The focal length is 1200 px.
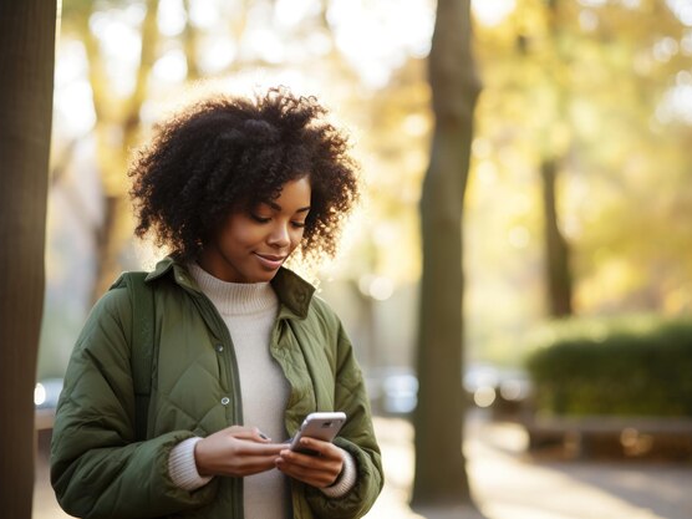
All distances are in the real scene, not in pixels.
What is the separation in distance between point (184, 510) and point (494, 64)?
701 inches

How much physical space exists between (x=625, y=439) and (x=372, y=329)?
20.7m

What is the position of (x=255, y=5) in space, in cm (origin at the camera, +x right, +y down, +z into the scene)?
(-148, -417, 1966)

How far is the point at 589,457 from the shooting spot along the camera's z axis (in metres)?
17.1

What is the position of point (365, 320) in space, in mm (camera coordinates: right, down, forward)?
(610, 1928, 37841)

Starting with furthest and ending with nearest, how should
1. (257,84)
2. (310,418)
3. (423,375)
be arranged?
(423,375) > (257,84) > (310,418)

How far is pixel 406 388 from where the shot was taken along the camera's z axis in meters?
38.8

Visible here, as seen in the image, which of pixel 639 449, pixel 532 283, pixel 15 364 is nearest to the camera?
pixel 15 364

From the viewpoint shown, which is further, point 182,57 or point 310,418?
point 182,57

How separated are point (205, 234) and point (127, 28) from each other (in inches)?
627

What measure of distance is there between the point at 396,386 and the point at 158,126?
34.9 metres

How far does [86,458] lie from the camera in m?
2.97

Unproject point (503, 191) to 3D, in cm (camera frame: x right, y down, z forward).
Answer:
(334, -145, 2537)

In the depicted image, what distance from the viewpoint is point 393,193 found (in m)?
23.7

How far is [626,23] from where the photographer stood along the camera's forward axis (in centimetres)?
2087

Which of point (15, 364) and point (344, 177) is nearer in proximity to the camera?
point (344, 177)

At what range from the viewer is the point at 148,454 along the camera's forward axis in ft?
9.61

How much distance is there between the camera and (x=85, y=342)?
303 centimetres

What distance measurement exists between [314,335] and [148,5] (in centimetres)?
1584

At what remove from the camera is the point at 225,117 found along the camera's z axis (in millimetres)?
3338

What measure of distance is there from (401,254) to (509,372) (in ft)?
80.4

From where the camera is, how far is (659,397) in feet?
55.1

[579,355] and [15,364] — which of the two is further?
[579,355]
